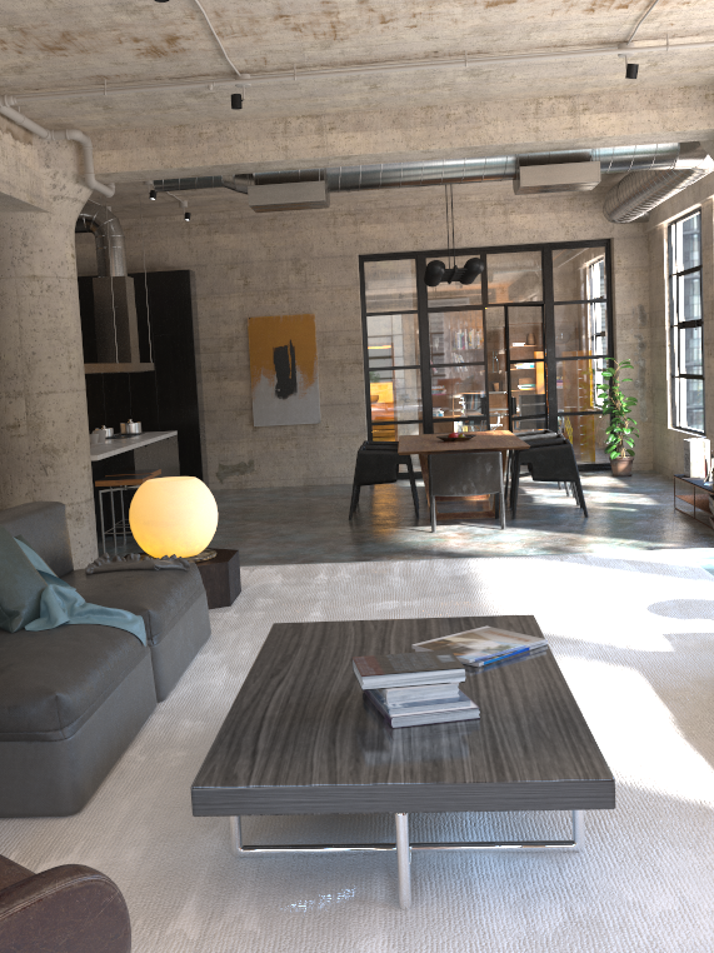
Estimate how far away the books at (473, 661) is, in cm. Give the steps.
Opposite edges: (415, 650), (547, 648)
Real size ≈ 40.1 cm
Apparent size = √((547 - 415)² + (650 - 648)²) = 132 px
Focal length ≈ 1110 px
Distance = focal length × real size / apparent size = 1110 × 40.1 / 132 = 337.2 cm
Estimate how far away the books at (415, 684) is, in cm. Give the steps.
Opposite edges: (360, 686), (465, 677)
Real size ≈ 27.3 cm
Apparent size = √((465 - 360)² + (686 - 677)²) = 105 px
Distance = focal length × real size / apparent size = 1110 × 27.3 / 105 = 288.6 cm
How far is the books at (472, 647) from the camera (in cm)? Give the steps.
Opposite edges: (413, 647), (547, 642)
Real size ≈ 40.9 cm
Apparent size = √((547 - 413)² + (647 - 642)²) = 134 px
Distance = focal length × real size / apparent size = 1110 × 40.9 / 134 = 338.8 cm
